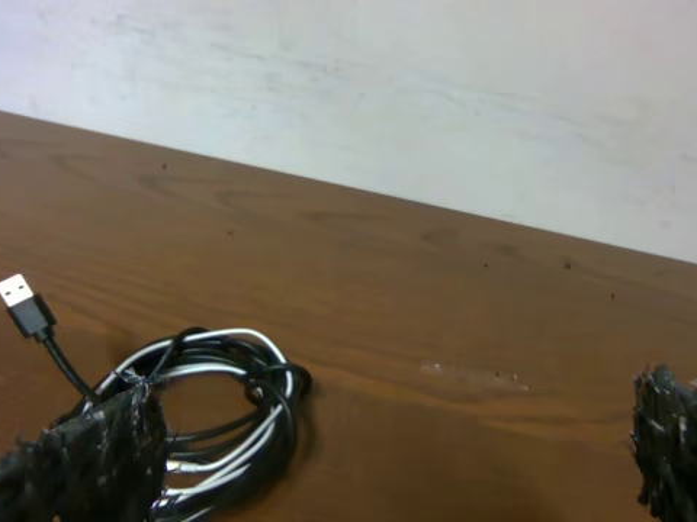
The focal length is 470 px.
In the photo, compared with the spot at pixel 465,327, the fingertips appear lower.
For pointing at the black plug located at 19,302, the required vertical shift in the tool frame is down.
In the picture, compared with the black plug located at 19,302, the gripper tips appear lower.
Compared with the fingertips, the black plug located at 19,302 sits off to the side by 18.9 cm to the left.
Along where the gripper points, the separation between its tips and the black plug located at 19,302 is 13.2 cm.
